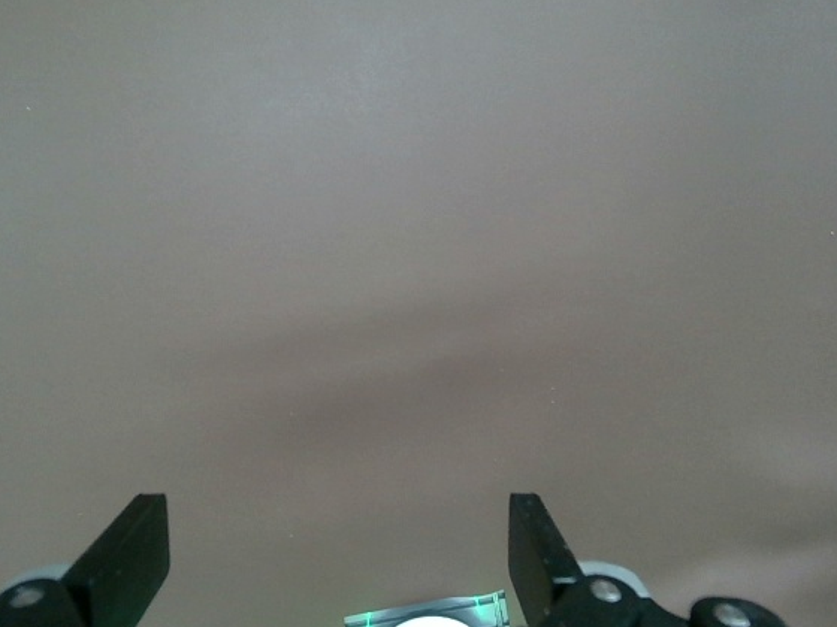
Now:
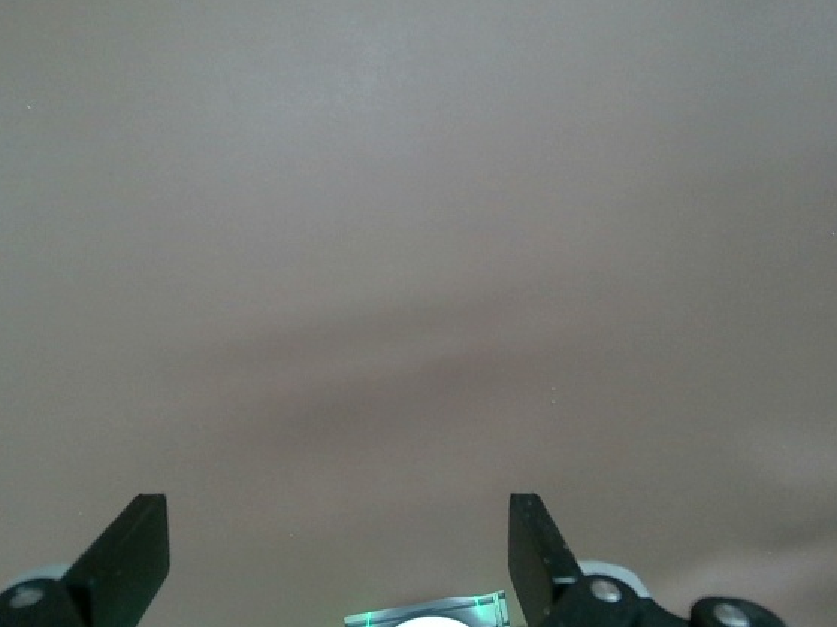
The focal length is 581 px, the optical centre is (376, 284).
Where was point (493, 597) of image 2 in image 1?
[493, 597]
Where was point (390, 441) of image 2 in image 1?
[390, 441]
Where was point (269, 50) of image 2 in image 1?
[268, 50]
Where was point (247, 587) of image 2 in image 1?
[247, 587]
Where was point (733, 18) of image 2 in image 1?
[732, 18]
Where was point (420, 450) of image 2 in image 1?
[420, 450]
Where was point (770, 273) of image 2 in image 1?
[769, 274]
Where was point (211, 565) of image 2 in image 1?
[211, 565]
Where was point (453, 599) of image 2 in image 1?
[453, 599]
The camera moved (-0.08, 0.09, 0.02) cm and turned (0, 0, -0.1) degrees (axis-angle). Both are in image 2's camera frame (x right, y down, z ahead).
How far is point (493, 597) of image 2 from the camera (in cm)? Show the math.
In image 1: (493, 597)
Lens distortion: small
With the camera's turn undone = (493, 597) rotated by (0, 0, 0.1) degrees = (492, 597)
Shift in x = 492 - 493 = -1 px, too small to triangulate
Estimated depth ≈ 68.7 cm
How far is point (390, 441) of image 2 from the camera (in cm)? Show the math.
In image 1: (390, 441)
Lens distortion: small
With the camera's turn undone = (390, 441) rotated by (0, 0, 0.1) degrees = (390, 441)
Shift in x = 390 - 390 = 0 px, too small to triangulate
Estimated depth ≈ 65.1 cm
